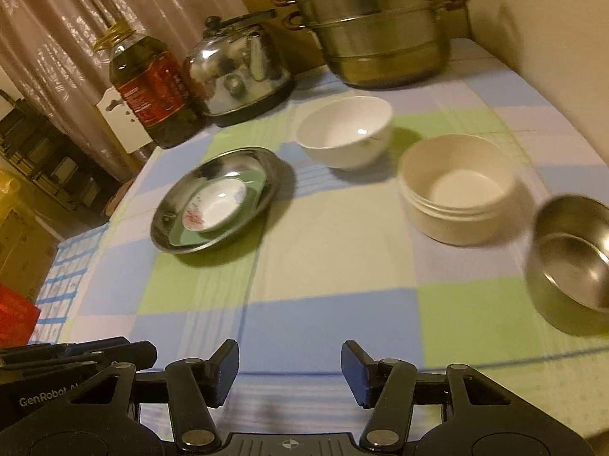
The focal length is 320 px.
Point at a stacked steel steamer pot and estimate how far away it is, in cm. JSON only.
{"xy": [383, 36], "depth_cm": 38.7}
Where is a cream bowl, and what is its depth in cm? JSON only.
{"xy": [457, 192], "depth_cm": 29.8}
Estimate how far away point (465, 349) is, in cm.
21.1
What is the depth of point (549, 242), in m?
0.218
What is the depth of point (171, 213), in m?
0.468
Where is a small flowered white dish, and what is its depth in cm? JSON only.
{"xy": [215, 206], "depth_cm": 45.8}
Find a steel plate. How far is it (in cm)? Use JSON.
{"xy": [173, 225], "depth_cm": 45.6}
